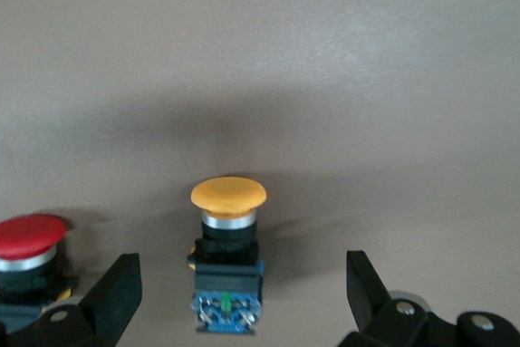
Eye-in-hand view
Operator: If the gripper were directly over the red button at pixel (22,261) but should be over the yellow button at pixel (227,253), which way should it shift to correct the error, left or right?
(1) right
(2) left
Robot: 1
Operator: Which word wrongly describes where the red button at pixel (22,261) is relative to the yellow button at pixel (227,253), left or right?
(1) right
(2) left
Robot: 1
